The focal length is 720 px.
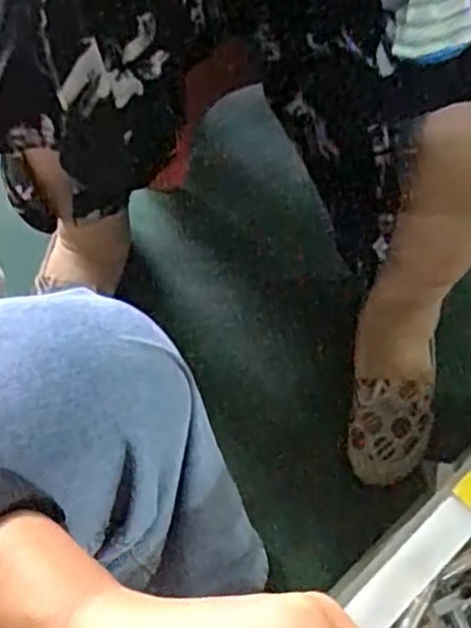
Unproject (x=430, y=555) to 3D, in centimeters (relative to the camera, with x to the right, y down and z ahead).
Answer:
(10.1, 12.6, 36.5)

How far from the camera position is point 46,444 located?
12.20 inches

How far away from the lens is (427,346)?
796 mm

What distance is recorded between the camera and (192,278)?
926mm

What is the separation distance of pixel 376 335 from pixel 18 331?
51.8 cm

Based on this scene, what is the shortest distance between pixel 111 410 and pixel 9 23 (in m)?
0.289

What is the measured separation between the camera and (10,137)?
0.518 metres

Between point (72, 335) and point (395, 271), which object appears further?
point (395, 271)

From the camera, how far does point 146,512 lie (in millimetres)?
351

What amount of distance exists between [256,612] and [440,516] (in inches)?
8.53

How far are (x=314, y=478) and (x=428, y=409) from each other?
0.143 metres

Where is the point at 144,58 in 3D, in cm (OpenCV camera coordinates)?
(-5.8, -15.2, 47.5)

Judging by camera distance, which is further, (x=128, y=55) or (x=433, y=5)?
(x=128, y=55)

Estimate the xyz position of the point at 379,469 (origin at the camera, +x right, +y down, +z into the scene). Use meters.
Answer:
(0.156, 0.172, 0.774)

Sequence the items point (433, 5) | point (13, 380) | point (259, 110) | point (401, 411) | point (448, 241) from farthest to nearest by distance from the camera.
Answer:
point (259, 110) > point (401, 411) > point (448, 241) > point (433, 5) > point (13, 380)

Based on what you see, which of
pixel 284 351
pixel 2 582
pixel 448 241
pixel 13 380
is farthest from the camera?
pixel 284 351

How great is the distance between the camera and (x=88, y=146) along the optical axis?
1.722 ft

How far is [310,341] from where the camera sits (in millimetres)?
863

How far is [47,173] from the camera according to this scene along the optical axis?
566mm

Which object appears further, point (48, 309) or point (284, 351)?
point (284, 351)

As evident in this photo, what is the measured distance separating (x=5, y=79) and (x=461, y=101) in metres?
0.302

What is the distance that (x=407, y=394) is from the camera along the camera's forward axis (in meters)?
0.778
